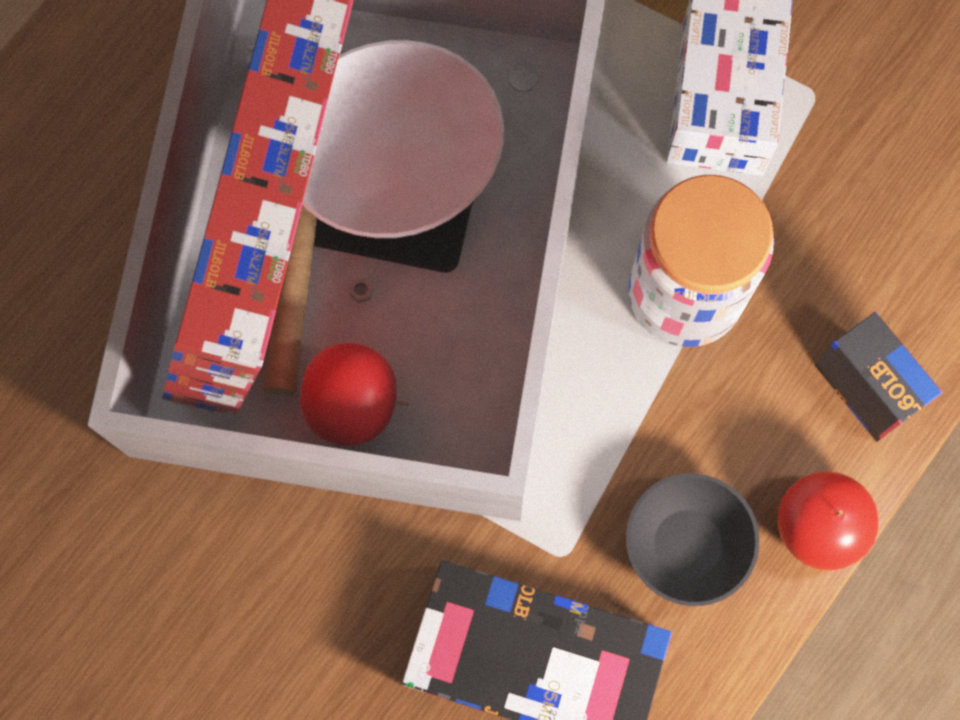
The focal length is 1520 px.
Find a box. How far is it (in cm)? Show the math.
Position in the image: (532, 652)
Edges: (421, 622), (653, 695)
Span in pixels = √((653 - 421)² + (695 - 622)²) = 243 px
True span ≈ 17.1 cm
Depth = focal length × true span / span in pixels = 1520 × 17.1 / 243 = 107.0 cm
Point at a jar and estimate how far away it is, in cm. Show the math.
Position in the image: (700, 259)
Edges: (640, 243), (761, 278)
Span in pixels = √((761 - 640)² + (278 - 243)²) = 126 px
True span ≈ 8.6 cm
Depth = focal length × true span / span in pixels = 1520 × 8.6 / 126 = 103.7 cm
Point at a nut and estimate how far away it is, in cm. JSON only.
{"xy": [358, 284], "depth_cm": 117.5}
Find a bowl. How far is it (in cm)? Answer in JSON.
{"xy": [403, 140], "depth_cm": 118.8}
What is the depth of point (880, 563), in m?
2.013
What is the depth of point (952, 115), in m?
1.212
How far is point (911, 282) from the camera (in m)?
1.180
